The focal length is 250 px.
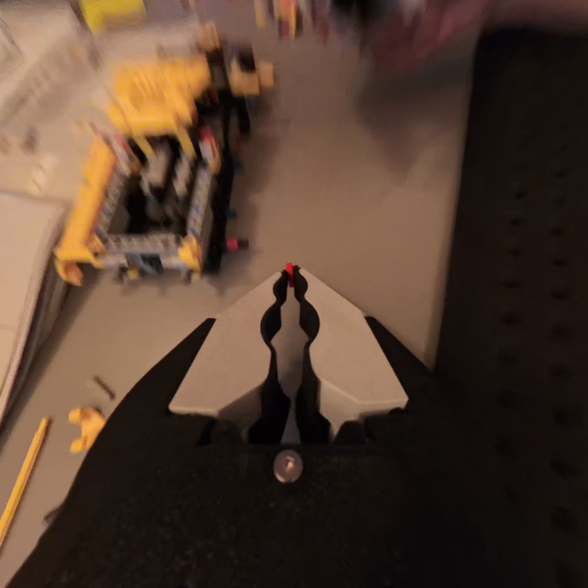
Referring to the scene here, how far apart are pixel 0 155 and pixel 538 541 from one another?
1.627ft

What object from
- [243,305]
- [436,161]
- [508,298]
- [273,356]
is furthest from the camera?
[436,161]

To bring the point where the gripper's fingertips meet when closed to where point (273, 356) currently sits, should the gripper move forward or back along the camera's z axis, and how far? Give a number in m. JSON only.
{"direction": "back", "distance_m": 0.073}

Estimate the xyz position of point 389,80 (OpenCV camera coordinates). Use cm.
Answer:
(9.2, -20.5, 23.7)

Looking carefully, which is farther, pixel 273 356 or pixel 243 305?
pixel 243 305

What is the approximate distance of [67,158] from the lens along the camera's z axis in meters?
0.241

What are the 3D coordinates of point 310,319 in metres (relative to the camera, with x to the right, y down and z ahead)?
(0.007, 0.011, 0.103)

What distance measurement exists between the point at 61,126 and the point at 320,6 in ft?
0.980

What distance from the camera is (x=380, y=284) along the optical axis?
0.174 metres

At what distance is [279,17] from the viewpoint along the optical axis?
0.286m

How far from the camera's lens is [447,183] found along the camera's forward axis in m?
0.195

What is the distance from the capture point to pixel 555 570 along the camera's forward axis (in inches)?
3.99

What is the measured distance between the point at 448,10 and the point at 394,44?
0.048m

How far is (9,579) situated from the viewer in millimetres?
138

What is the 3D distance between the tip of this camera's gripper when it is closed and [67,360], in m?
0.179

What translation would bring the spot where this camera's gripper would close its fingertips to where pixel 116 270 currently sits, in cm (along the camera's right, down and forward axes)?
(-11.9, -0.1, 1.3)

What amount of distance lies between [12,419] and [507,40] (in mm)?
486

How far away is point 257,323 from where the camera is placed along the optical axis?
92mm

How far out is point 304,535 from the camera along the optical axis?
4.1 cm

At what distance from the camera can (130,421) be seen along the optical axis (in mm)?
61

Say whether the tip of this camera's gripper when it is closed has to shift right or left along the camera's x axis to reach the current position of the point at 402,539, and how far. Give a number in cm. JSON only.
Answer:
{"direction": "right", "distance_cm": 1.8}

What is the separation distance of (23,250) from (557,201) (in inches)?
14.86

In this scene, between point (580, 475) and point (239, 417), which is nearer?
point (239, 417)

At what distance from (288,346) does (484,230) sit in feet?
0.486

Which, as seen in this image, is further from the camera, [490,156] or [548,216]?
[490,156]

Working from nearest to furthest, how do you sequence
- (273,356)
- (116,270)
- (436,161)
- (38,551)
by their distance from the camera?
(38,551) → (273,356) → (116,270) → (436,161)

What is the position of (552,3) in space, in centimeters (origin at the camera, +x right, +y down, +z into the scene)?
(19.7, -22.1, 18.8)
